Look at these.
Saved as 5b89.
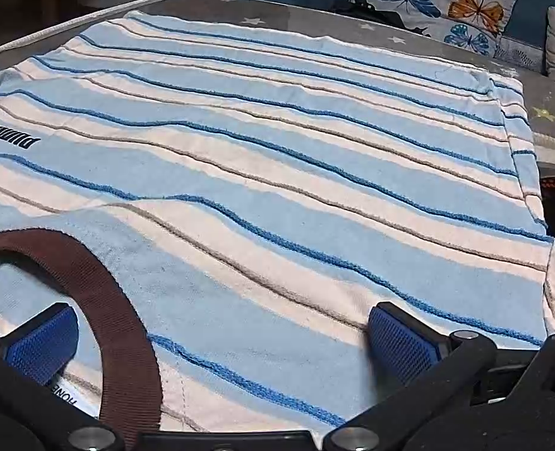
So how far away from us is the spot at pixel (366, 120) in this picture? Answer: about 28.3 centimeters
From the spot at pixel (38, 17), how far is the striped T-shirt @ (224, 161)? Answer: about 354.8 centimeters
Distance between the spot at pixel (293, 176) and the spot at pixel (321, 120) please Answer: about 6.9 centimeters
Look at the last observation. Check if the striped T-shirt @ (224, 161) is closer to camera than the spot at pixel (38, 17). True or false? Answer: true
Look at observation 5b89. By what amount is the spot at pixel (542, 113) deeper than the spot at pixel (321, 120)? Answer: about 7.1 centimeters
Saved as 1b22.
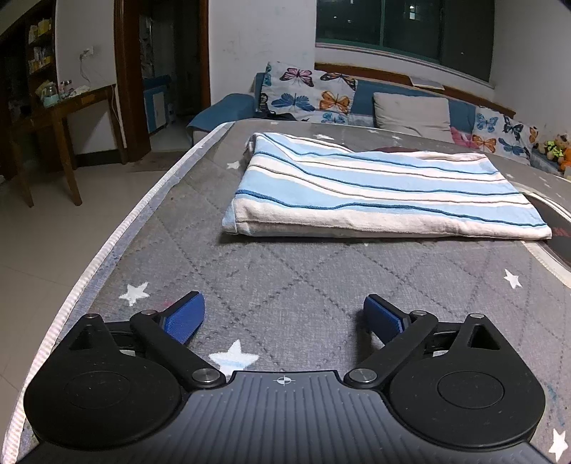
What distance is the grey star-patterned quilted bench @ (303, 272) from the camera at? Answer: about 19.1 centimeters
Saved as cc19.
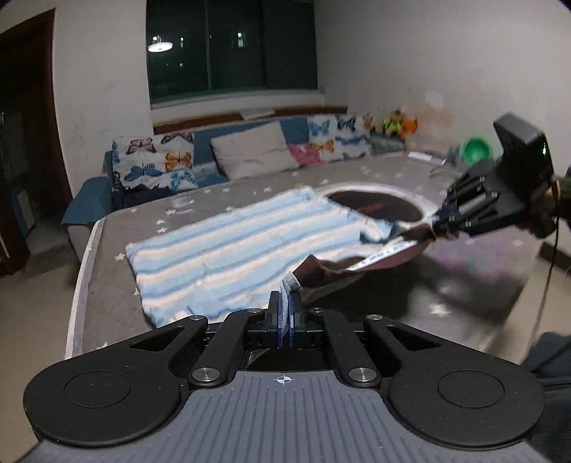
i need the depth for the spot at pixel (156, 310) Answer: about 28.3 centimeters
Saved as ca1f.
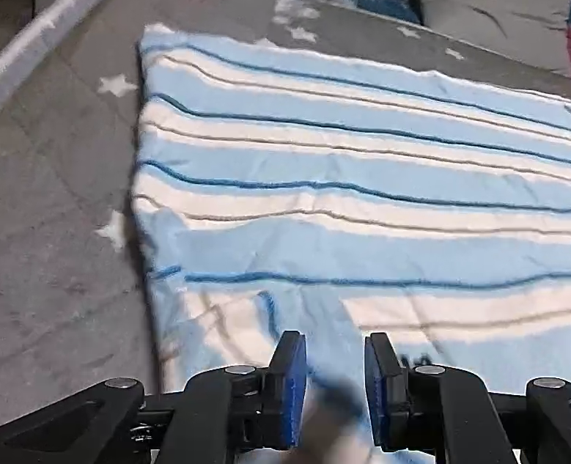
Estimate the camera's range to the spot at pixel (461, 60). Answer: about 49.9 centimeters
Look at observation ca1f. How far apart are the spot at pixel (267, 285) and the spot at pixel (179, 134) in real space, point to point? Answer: about 10.7 centimeters
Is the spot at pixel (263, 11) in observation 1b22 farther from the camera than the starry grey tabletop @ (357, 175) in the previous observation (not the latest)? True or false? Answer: true
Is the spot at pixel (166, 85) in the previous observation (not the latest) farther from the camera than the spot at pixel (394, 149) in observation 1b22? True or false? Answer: true
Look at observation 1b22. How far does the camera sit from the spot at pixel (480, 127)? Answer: about 153.9 centimeters
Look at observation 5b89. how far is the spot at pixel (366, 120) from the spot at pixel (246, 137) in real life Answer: about 8.5 centimeters
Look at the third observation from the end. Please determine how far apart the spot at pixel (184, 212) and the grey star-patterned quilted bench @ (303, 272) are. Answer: about 13.6 centimeters
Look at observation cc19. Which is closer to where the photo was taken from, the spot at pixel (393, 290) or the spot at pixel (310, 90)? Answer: the spot at pixel (393, 290)
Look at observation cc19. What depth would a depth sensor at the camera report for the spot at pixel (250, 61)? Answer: about 252.4 centimeters
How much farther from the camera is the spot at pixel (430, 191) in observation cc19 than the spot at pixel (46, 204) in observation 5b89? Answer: 43.0 centimeters
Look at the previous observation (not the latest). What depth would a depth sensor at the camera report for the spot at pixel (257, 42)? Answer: about 245.4 centimeters
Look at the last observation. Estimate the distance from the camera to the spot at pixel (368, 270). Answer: about 23.9 centimeters
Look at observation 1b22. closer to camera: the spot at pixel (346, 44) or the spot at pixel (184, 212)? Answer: the spot at pixel (184, 212)
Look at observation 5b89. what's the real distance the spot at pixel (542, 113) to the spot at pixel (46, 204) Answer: about 39.5 centimeters
